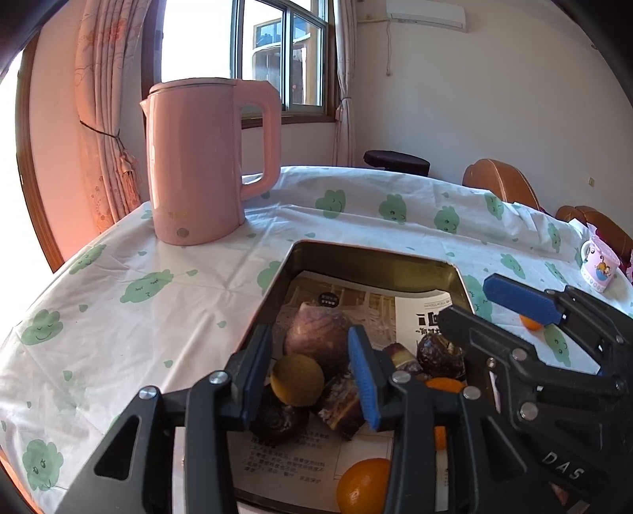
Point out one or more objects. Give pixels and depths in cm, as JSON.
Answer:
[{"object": "small yellow-brown fruit", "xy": [297, 378], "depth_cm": 10.7}]

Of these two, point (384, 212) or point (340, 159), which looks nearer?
point (384, 212)

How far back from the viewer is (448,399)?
64mm

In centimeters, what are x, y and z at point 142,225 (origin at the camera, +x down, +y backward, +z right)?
(-6.8, -29.9, -25.4)

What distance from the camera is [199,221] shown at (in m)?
0.280

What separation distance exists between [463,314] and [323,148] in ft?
7.142

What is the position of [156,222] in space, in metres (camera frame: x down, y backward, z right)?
(-0.067, -0.280, -0.211)

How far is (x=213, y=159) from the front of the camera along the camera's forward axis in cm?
25.5

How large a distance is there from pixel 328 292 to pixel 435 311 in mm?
101

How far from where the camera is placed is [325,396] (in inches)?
4.50

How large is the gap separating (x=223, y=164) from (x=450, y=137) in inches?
95.46

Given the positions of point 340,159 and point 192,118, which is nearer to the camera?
point 192,118

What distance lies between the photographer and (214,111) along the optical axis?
221 mm

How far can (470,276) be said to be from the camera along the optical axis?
24.5 centimetres

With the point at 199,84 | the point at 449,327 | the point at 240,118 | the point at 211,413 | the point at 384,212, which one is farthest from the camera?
the point at 384,212

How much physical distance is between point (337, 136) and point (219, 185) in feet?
7.022

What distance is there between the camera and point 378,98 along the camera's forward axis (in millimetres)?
1899

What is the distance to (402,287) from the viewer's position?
0.221 m
